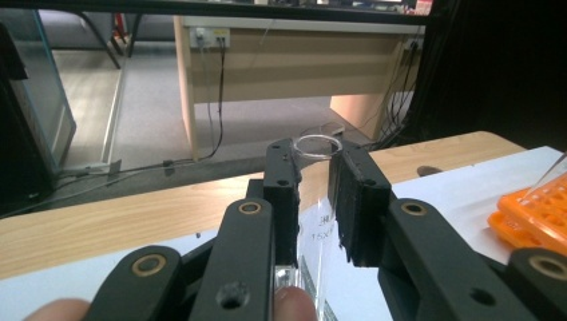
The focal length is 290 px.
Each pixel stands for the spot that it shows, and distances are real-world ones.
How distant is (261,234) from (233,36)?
4.538 feet

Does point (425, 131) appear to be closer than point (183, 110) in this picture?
Yes

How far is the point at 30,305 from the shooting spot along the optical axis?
0.207 meters

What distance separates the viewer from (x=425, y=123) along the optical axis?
1431mm

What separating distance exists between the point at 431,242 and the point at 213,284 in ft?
0.148

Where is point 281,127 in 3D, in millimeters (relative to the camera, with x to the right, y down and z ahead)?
(-12, -225, 2000)

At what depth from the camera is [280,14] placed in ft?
3.168

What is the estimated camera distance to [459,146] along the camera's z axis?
1.712 feet

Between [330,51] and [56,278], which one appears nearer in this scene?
[56,278]

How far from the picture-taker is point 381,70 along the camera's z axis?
1695 millimetres

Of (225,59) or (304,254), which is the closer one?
(304,254)

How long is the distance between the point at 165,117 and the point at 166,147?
0.428 metres

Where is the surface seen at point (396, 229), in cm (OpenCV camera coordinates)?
(2.7, 1.6, 6.9)

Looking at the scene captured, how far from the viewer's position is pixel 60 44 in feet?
8.551

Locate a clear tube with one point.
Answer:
(316, 146)

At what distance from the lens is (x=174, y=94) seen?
2.391 metres

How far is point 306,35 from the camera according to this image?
4.670 feet

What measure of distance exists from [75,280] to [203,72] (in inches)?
48.79
